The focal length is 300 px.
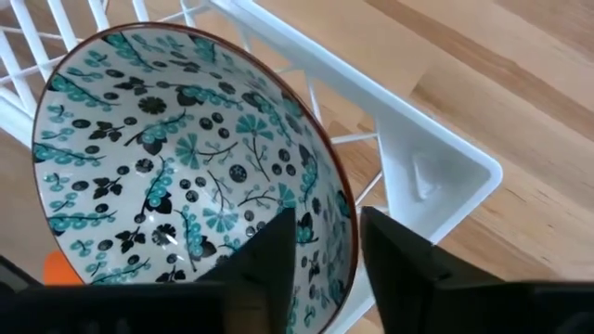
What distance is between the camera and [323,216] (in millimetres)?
107

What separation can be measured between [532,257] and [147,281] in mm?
310

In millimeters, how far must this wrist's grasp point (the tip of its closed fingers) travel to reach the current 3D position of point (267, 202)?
36

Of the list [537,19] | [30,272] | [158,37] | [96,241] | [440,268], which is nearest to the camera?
[440,268]

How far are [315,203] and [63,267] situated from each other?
0.463m

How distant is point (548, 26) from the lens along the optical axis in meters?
0.218

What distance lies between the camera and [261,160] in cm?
12.7

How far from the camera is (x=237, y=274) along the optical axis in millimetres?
61

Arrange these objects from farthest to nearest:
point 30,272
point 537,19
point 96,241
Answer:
point 30,272, point 537,19, point 96,241

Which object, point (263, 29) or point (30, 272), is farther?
point (30, 272)

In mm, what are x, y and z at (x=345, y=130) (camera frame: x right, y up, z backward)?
(41, 35, -281)

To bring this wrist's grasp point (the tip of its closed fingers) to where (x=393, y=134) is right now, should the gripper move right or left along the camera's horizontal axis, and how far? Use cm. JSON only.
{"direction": "right", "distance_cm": 2.9}

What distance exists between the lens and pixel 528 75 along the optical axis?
0.229m

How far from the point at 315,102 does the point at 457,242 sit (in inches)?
7.39

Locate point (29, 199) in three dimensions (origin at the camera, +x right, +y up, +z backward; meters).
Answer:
(-0.399, -0.045, -0.435)

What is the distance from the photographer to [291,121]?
9.7cm

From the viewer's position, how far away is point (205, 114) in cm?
12.4

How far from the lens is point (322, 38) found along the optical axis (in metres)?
0.263

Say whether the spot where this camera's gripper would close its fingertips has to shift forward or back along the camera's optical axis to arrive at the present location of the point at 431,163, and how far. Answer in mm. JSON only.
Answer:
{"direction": "forward", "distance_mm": 20}

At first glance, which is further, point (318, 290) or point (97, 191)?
point (97, 191)

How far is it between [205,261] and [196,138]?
0.186 ft

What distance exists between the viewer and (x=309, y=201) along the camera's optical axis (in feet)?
0.379

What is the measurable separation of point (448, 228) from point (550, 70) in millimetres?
190

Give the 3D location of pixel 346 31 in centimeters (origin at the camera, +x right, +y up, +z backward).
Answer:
(3.8, 11.7, -25.6)

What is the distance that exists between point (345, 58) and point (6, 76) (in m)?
0.235

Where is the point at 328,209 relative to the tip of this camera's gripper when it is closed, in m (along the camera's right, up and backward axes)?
(-0.002, 0.004, 0.006)

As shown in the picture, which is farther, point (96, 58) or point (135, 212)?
point (135, 212)
